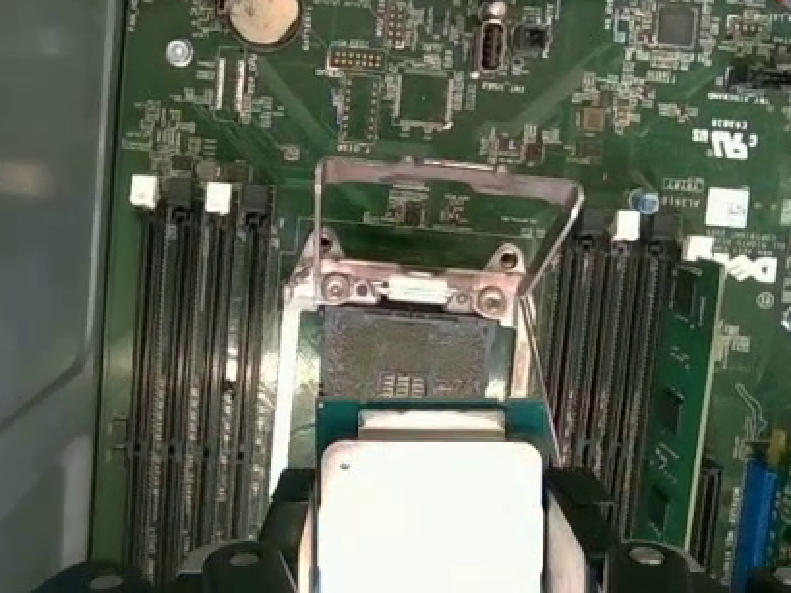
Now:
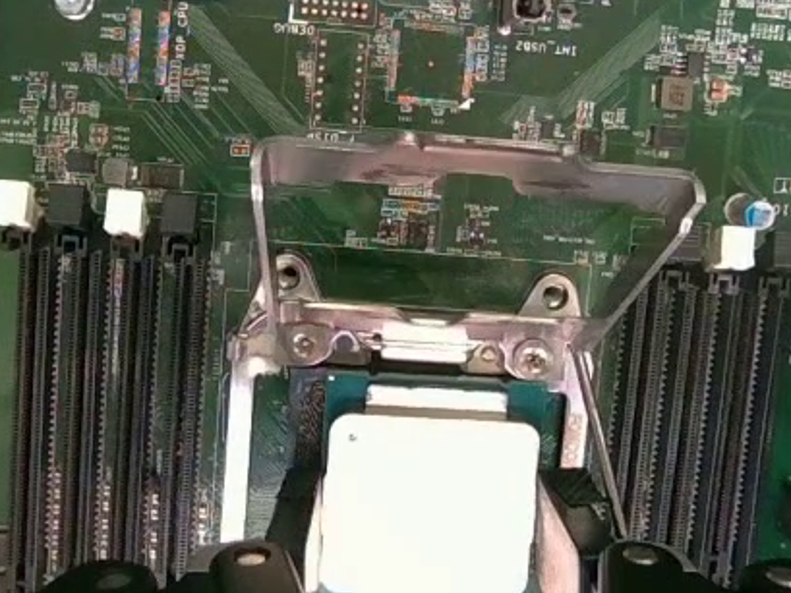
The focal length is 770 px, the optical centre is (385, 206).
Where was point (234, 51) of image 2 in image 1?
[288, 88]
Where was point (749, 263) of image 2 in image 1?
[636, 235]
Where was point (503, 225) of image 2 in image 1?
[473, 209]
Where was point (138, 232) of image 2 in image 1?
[226, 211]
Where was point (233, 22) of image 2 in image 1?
[287, 68]
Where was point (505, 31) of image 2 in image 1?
[475, 76]
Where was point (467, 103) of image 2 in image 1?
[448, 125]
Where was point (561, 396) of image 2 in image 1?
[512, 330]
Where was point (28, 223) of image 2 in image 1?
[153, 203]
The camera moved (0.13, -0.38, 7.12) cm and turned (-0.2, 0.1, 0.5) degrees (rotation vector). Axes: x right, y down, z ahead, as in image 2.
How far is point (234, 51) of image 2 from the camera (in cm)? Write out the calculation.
In image 1: (288, 88)
Lens distortion: small
Corrected for the turn = (288, 88) rotated by (0.2, -0.1, -0.5) degrees = (286, 86)
Disparity in x = 286 - 234 = 52 px
Pixels from centre = 286 - 385 = -99 px
Depth = (focal length * move right - pixels from centre * move ahead) / disparity = (770 * 0.13 - (-99) * 7.12) / 52 = (100.1 - (-704.88)) / 52 = 804.98 / 52 = 15.5 cm
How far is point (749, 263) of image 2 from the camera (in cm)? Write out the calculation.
In image 1: (636, 235)
Lens distortion: small
Corrected for the turn = (636, 235) rotated by (0.2, -0.1, -0.5) degrees = (635, 230)
Disparity in x = 635 - 749 = -114 px
Pixels from centre = 635 - 385 = 250 px
Depth = (focal length * move right - pixels from centre * move ahead) / disparity = (770 * 0.13 - 250 * 7.12) / (-114) = (100.1 - 1780) / (-114) = -1679.9 / (-114) = 14.7 cm
